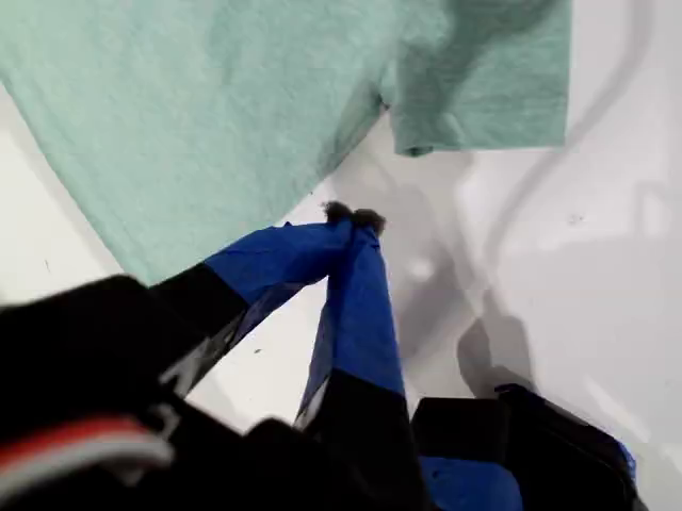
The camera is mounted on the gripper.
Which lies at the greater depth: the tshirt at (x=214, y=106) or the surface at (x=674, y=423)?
tshirt at (x=214, y=106)

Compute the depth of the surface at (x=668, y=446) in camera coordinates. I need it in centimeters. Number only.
24

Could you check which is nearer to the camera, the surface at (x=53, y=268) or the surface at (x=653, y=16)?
surface at (x=653, y=16)

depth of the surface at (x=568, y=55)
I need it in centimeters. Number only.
20

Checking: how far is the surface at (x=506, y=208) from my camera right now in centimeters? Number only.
23

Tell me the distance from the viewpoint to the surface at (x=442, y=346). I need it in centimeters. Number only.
28

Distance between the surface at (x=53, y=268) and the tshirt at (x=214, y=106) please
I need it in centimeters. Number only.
21

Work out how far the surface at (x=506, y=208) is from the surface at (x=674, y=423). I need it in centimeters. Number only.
12

